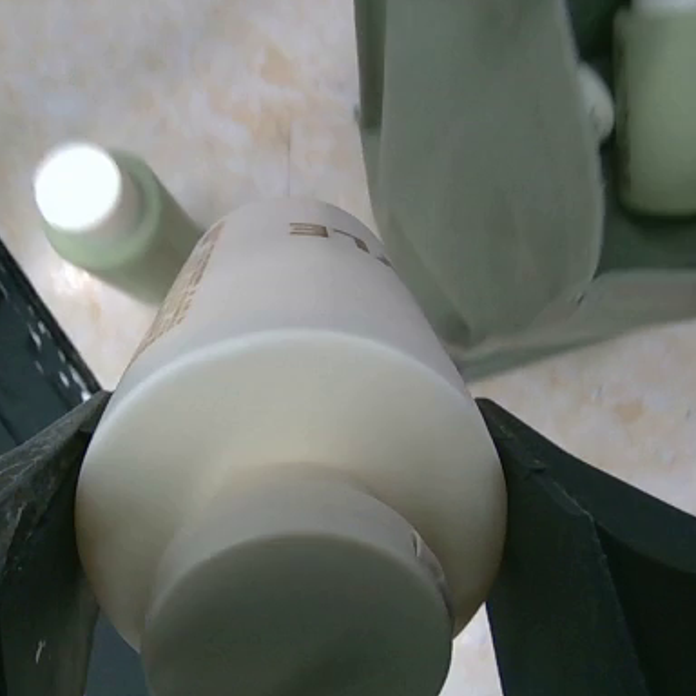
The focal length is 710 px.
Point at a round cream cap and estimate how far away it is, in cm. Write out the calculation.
Pixel: (296, 631)
Edges: (151, 603), (446, 603)
Span in pixels = 446 − 151 = 295 px
Physical span ≈ 3.8 cm
Depth = focal length × physical span ÷ span in pixels = 710 × 3.8 ÷ 295 = 9.1 cm
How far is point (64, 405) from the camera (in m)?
0.497
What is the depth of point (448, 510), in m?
0.108
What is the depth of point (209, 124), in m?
0.531
